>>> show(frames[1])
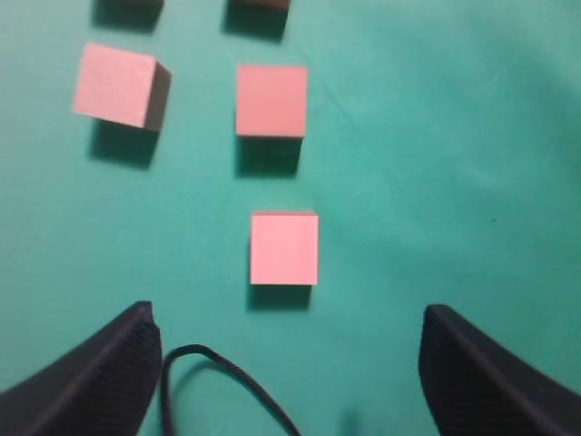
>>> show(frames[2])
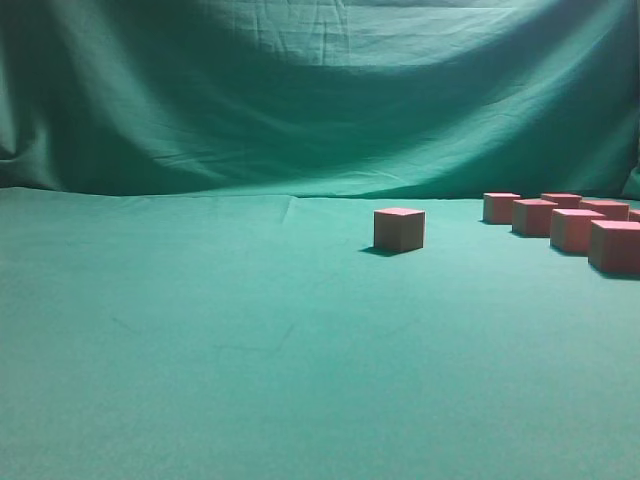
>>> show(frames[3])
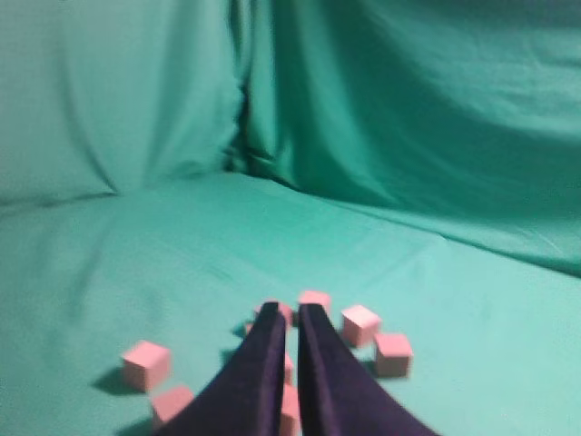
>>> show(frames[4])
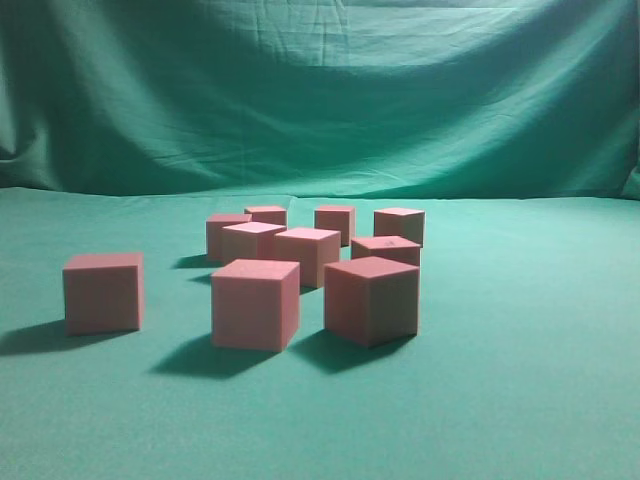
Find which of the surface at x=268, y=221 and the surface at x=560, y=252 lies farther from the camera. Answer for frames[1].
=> surface at x=560, y=252
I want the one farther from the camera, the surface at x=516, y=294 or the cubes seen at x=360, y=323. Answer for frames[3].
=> surface at x=516, y=294
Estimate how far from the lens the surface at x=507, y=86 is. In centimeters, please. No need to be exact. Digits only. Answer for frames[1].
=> 22
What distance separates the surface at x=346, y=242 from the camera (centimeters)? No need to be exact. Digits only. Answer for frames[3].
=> 75
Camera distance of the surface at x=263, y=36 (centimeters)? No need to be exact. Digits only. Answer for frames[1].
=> 21
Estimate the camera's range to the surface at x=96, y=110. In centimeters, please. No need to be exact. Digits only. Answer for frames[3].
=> 85
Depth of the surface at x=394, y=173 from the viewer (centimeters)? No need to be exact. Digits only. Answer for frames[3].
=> 87
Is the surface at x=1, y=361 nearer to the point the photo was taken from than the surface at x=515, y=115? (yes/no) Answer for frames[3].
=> Yes.
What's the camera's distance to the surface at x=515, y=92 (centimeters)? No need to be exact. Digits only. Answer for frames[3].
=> 69
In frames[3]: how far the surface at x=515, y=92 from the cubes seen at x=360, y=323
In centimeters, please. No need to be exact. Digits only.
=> 45
